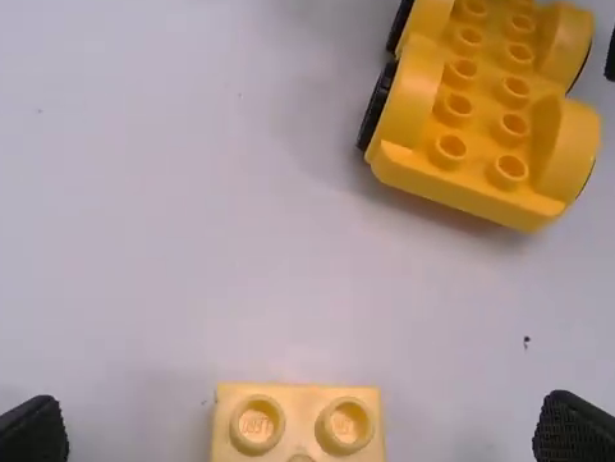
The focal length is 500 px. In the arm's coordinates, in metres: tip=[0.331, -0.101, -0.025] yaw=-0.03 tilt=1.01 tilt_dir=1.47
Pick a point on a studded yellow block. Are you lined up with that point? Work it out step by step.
Studded yellow block: pixel (298, 451)
Where the gripper would land if lowered straight down: (302, 422)
Offset right in the image ≈ -0.001 m
Offset up in the image ≈ -0.006 m
Image right, in the arm's axes = (cos(yaw), sin(yaw)) = (cos(-0.03), sin(-0.03)) = (1.000, -0.030)
Image up, in the arm's axes = (-sin(yaw), cos(yaw)) = (0.030, 1.000)
Move = offset right × image right + offset up × image up = -0.001 × (1.000, -0.030) + (-0.006) × (0.030, 1.000) = (-0.001, -0.006) m
Goal = tip + move = (0.331, -0.101) + (-0.001, -0.006) = (0.330, -0.107) m
Length of the move = √((-0.001)² + (-0.006)²) = 0.006 m
Lined up (within 0.02 m)? 0.006 < 0.02, so yes
